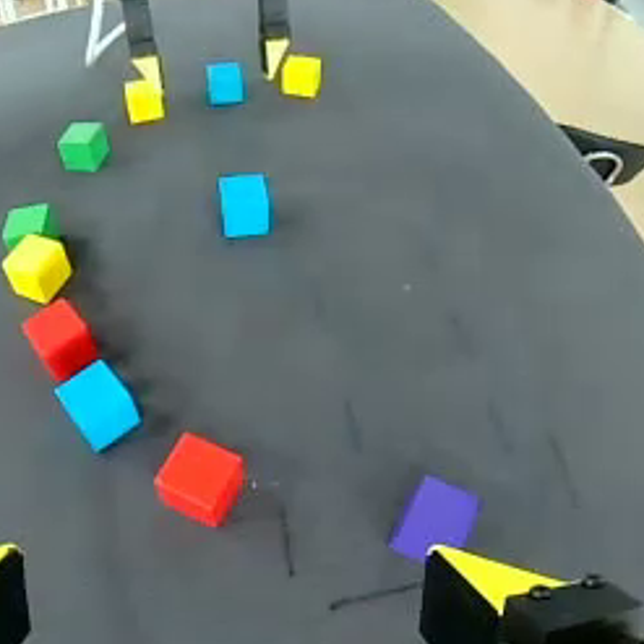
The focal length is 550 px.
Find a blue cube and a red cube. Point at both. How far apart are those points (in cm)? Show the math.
Blue cube: pixel (97, 400), depth ≈ 27.1 cm
Red cube: pixel (202, 478), depth ≈ 24.6 cm
Gap in the image plane ≈ 6.4 cm
Depth gap = 27.1 - 24.6 = 2.5 cm
Total distance = sqrt(gap in the image plane^2 + depth gap^2) = sqrt(6.4^2 + 2.5^2) = 6.9 cm
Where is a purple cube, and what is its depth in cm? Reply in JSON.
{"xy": [439, 517], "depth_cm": 22.9}
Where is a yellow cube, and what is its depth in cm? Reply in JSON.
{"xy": [37, 264], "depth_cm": 32.5}
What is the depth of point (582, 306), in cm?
33.1
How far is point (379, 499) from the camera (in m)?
0.27
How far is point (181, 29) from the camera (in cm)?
58.4
